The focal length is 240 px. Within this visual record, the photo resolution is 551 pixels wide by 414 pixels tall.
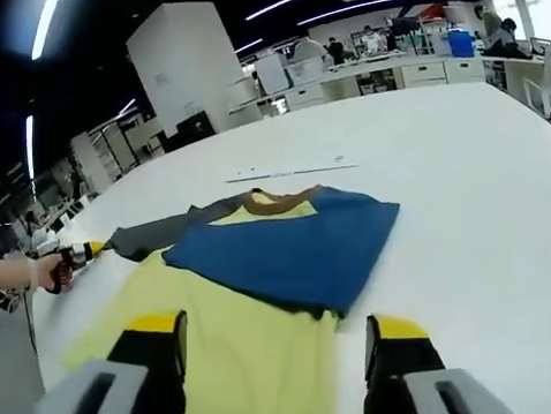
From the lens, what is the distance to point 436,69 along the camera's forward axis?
1.447 metres

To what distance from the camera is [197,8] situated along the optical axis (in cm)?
237.5

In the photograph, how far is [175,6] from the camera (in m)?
2.092

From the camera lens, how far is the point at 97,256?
1.535 feet

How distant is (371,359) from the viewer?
0.255ft

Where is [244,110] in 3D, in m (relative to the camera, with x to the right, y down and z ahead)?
(-0.359, -1.142, 2.697)

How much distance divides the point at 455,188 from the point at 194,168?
0.745 meters

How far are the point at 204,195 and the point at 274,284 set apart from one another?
35.1cm

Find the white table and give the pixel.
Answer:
[489, 183]

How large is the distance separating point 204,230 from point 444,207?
1.080 feet

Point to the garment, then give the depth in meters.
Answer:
(270, 287), 0.216 meters

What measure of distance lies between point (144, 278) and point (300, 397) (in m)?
0.284

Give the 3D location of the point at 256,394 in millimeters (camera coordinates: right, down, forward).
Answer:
(-13, 133, 134)

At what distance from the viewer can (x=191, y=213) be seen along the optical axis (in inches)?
17.35

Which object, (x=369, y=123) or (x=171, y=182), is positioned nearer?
(x=369, y=123)

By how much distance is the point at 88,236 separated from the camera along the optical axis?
652mm

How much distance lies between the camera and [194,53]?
2436 millimetres

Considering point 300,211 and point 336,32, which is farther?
point 336,32
